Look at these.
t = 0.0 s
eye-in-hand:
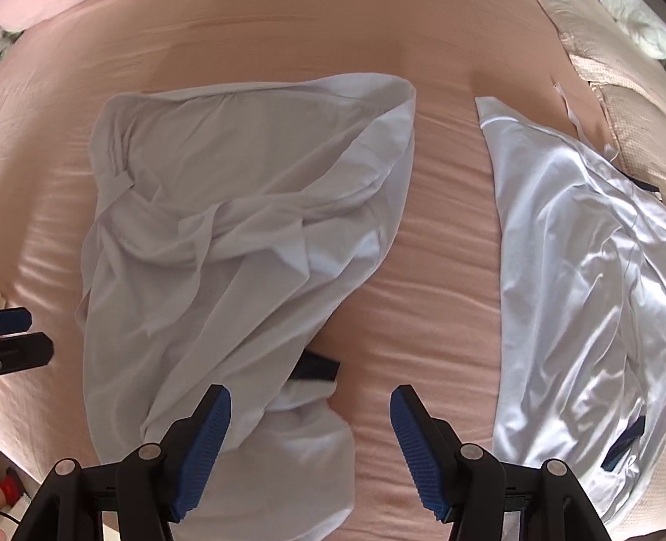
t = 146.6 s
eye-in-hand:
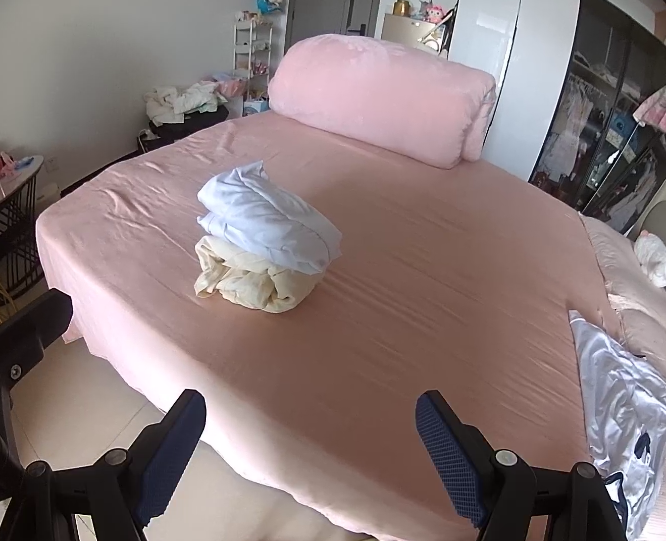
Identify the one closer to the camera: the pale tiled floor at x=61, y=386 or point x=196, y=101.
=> pale tiled floor at x=61, y=386
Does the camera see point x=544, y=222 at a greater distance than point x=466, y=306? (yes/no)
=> Yes
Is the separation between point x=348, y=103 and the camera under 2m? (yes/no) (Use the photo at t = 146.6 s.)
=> Yes
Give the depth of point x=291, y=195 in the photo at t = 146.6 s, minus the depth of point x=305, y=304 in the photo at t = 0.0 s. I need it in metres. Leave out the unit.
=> 0.205
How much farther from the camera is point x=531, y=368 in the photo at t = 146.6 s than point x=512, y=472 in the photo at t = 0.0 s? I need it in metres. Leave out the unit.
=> 0.323
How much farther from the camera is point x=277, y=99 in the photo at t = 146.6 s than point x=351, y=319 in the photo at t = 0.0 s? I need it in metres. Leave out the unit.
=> 0.850
